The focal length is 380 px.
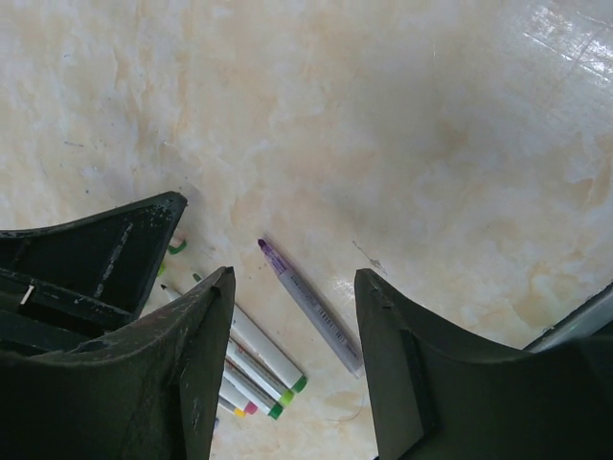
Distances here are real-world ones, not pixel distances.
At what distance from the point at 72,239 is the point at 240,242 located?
0.322ft

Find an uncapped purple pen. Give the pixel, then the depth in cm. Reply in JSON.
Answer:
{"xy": [311, 307], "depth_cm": 23.9}

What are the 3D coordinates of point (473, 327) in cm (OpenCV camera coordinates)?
(8.9, 5.0, 19.9)

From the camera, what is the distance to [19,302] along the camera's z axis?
6.34 inches

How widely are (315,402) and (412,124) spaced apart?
0.198 m

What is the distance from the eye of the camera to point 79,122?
0.291 m

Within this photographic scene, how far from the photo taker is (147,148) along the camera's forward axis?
26.7 centimetres

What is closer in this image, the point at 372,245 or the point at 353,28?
the point at 353,28

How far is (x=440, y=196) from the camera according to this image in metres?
0.187

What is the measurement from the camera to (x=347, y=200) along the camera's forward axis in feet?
0.690

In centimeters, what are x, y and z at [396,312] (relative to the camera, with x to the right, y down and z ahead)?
(2.5, 2.2, 10.3)

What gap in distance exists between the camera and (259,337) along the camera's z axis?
0.263m

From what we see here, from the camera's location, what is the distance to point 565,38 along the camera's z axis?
0.148m

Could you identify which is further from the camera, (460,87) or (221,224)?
(221,224)

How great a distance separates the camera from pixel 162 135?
25.7 cm

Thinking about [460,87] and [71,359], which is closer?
[71,359]

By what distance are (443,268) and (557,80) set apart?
98 mm

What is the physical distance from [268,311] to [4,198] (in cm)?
31.6
